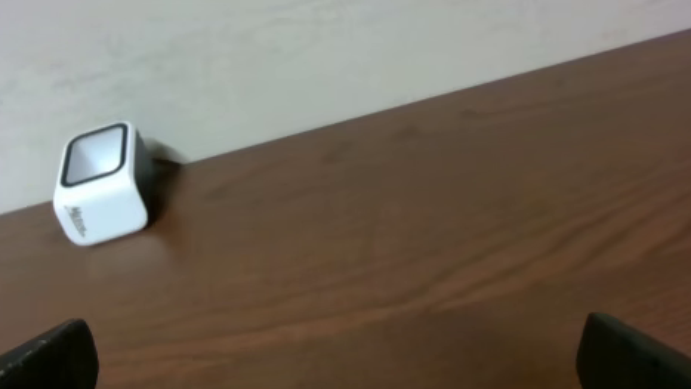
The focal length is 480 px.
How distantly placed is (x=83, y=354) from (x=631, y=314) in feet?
0.944

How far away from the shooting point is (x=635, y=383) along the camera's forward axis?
0.081m

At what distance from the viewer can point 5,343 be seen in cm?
39.7

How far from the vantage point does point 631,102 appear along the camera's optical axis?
472 mm

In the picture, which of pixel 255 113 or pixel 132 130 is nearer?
pixel 132 130

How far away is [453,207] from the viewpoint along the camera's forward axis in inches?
15.89

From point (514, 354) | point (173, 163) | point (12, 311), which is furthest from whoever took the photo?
point (173, 163)

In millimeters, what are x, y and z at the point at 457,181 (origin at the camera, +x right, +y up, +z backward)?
(100, 12, -433)

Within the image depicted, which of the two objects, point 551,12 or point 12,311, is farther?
point 551,12

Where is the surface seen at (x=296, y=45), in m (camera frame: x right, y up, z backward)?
(-0.057, 0.172, -0.548)

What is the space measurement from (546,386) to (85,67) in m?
0.553

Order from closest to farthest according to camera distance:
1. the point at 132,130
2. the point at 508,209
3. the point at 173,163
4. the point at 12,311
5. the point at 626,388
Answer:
the point at 626,388, the point at 508,209, the point at 12,311, the point at 132,130, the point at 173,163

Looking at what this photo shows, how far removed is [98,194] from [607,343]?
476 mm

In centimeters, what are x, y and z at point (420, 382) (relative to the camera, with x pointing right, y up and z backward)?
(4.3, -10.7, -27.6)

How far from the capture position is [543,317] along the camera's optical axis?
0.291 metres

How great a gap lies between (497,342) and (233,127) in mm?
420

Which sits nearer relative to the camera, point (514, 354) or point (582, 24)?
point (514, 354)

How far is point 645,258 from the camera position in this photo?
310 mm

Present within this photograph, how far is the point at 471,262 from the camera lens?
1.133 ft

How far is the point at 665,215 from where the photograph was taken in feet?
1.105

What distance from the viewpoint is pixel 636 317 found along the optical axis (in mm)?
276

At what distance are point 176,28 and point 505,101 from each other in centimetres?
37.6

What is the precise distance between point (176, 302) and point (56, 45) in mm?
344
